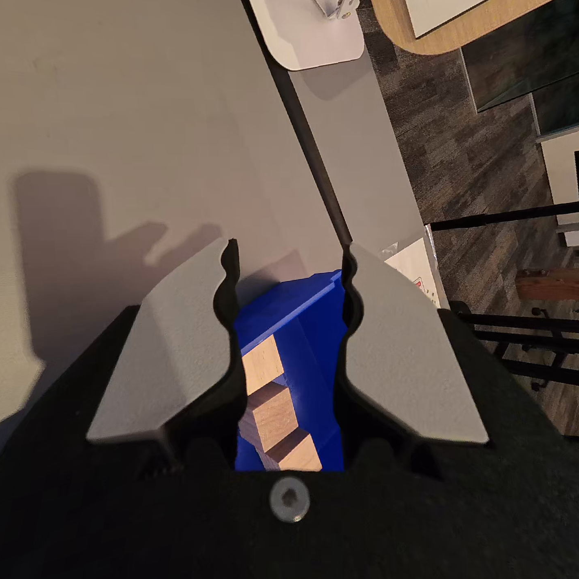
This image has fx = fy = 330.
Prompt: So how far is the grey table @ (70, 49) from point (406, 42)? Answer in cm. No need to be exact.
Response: Straight line: 24 cm.

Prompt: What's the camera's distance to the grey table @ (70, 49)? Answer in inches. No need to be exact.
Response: That's 9 in.

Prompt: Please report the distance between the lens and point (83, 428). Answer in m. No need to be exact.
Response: Somewhere near 0.06 m.

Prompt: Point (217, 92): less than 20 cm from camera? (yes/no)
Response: no

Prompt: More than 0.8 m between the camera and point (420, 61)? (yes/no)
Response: yes

